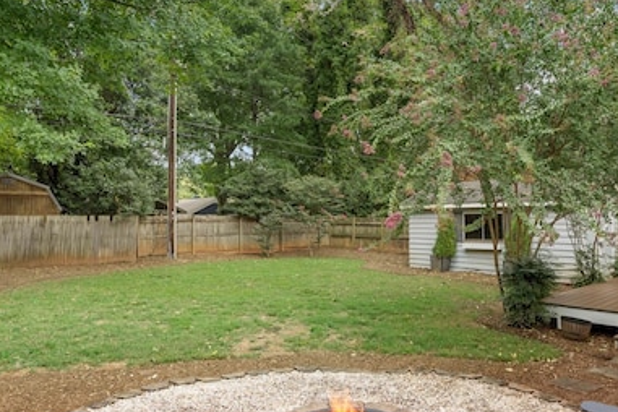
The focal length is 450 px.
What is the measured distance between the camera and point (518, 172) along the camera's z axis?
176 inches

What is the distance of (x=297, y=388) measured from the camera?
13.6 ft

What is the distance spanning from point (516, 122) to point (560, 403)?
2.68 meters

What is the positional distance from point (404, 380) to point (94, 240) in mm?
11867

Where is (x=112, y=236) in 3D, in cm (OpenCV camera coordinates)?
(-585, 96, 1420)

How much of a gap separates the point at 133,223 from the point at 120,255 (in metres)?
1.08

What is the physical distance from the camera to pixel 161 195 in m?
18.0

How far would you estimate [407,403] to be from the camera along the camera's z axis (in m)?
3.72

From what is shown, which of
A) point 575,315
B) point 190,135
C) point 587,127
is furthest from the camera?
point 190,135

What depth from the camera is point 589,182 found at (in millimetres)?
4668

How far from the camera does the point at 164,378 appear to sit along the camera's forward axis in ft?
14.7

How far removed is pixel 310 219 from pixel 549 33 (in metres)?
12.9

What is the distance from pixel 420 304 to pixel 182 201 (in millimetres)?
22856

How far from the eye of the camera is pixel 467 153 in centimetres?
452

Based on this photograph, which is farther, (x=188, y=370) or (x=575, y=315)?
(x=575, y=315)

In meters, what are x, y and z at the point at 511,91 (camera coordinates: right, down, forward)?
(2.21, -1.23, 4.80)

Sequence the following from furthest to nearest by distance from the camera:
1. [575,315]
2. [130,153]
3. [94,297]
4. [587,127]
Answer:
1. [130,153]
2. [94,297]
3. [575,315]
4. [587,127]

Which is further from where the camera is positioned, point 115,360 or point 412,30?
point 412,30

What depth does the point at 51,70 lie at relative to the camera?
7767 millimetres

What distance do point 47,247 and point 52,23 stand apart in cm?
651

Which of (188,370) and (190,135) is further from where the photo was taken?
(190,135)

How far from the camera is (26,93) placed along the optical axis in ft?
24.5

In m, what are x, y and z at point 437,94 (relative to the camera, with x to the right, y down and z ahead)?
(1.42, -1.20, 4.91)
